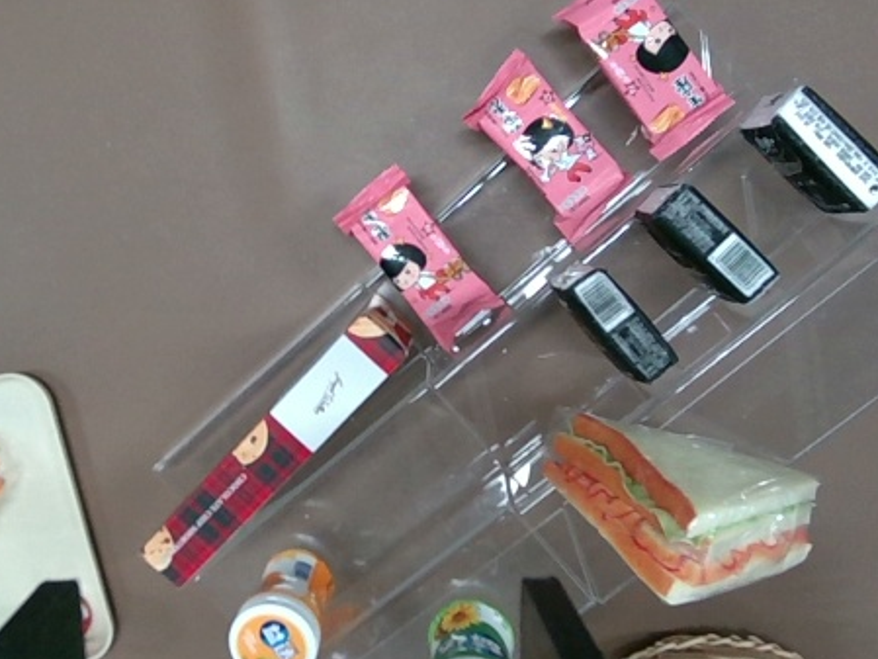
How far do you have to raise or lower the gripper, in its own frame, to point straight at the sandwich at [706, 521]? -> Down by 2.1in
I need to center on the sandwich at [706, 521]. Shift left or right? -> Right
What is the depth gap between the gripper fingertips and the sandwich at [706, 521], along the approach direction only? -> 6.6in
